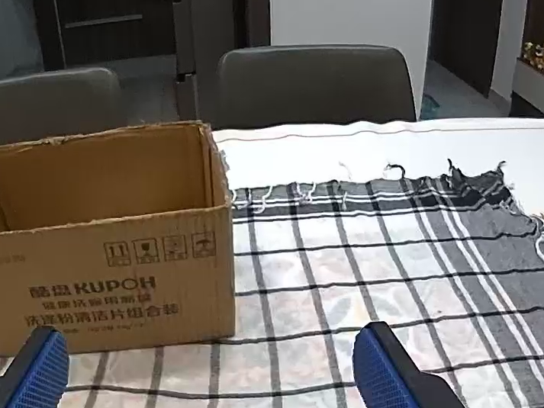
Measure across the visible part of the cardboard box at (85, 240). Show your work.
Actual size ≈ 20.3 cm
Opposite edges: (74, 136), (97, 350)
Size in the image = sqrt((97 - 74)^2 + (350 - 136)^2) = 215 px
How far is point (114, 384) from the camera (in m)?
0.381
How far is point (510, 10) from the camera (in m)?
2.283
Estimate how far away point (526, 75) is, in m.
2.207
